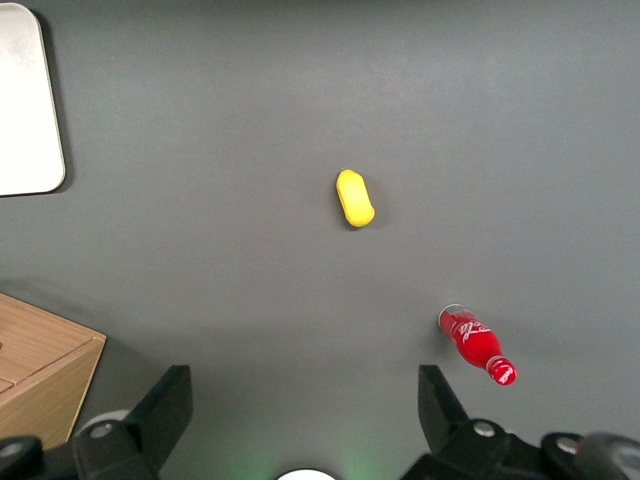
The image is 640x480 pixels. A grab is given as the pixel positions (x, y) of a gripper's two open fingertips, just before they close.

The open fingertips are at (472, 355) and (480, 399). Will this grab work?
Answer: No

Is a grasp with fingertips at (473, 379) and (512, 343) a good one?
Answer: Yes

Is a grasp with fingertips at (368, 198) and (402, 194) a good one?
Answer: No

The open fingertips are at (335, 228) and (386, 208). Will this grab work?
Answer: Yes

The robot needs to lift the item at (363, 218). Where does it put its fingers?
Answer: [[334, 203], [372, 191]]

